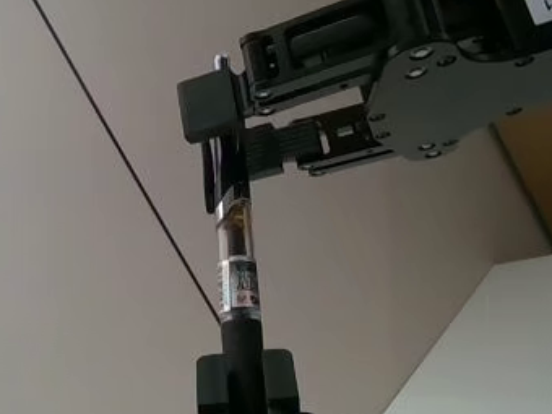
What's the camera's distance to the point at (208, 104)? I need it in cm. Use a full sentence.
The point at (208, 104) has a depth from the camera of 18.6 centimetres.
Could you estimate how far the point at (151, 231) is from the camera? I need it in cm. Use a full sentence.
The camera sees the point at (151, 231) at a depth of 55.5 centimetres.
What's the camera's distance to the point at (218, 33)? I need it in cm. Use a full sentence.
The camera sees the point at (218, 33) at a depth of 65.4 centimetres.
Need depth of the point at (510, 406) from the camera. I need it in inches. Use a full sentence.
Seen from the camera, the point at (510, 406) lies at a depth of 23.8 inches.
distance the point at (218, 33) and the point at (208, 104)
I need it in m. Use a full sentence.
The estimated distance from the point at (208, 104) to the point at (218, 33) is 0.494 metres.
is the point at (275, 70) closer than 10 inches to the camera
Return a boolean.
True
